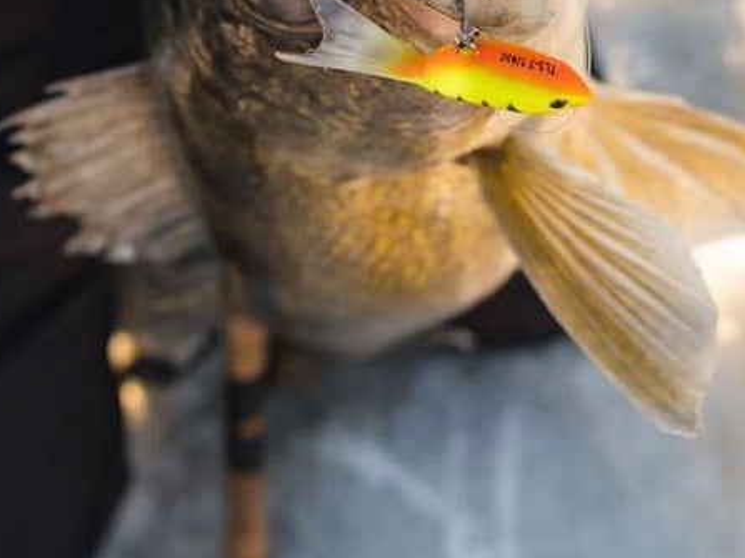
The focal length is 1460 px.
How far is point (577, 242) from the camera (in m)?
0.321
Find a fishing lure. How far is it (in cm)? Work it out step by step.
Location: (445, 64)
Edge pixels: (277, 55), (589, 95)
Size in the image = sqrt((589 - 277)^2 + (95 - 55)^2) = 315 px
Real size: about 5.3 cm
Depth = focal length * real size / size in the image = 1460 * 5.3 / 315 = 24.6 cm
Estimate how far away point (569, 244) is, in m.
0.323
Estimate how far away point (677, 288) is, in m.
0.312
